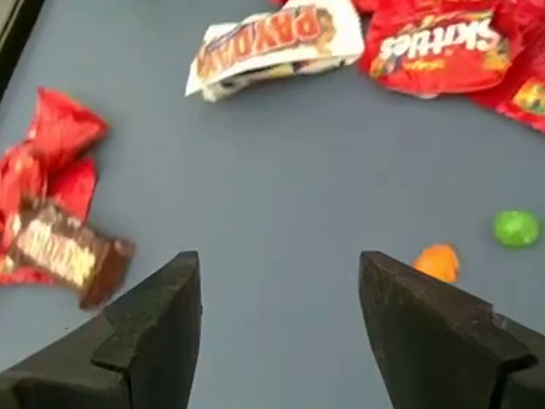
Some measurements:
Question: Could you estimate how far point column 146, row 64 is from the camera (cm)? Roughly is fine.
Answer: Close to 33 centimeters.

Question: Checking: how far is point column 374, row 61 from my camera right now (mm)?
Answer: It's about 240 millimeters away.

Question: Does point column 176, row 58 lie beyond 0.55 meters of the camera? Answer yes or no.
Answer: No

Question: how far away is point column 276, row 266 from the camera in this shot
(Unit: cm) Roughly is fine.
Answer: It's 22 centimeters away.

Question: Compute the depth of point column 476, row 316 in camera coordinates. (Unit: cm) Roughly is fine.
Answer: It's roughly 7 centimeters from the lens.

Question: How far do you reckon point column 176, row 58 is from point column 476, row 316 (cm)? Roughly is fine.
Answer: Around 29 centimeters.

